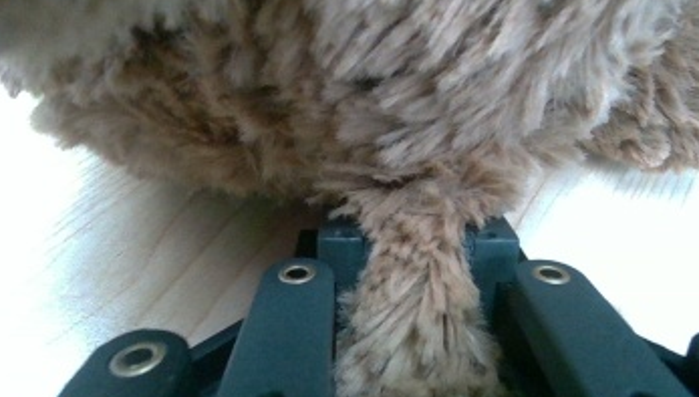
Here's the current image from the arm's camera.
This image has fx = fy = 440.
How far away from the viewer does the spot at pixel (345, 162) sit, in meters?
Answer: 0.084 m
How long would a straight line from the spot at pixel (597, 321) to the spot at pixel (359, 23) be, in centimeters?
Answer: 5.6 cm
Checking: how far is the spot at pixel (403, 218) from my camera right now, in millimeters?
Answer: 80 mm
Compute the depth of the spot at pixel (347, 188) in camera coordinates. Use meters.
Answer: 0.085 m
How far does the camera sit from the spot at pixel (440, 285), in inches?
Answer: 3.0 in
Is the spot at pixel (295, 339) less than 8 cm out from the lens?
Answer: yes
